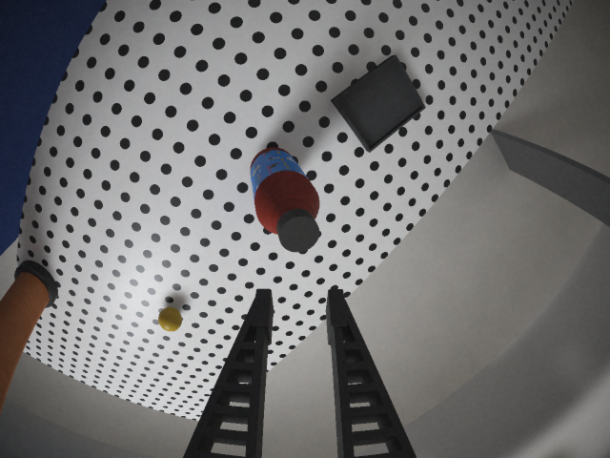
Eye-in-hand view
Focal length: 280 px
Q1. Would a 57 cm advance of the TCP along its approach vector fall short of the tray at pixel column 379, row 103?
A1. No.

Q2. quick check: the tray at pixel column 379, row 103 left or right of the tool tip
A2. Right.

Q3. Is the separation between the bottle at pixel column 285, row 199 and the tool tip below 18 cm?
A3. Yes.

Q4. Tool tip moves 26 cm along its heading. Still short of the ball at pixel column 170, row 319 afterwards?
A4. No.

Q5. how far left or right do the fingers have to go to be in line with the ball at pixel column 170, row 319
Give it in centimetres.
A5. 19.8 cm left.

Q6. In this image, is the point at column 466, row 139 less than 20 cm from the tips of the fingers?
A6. No.

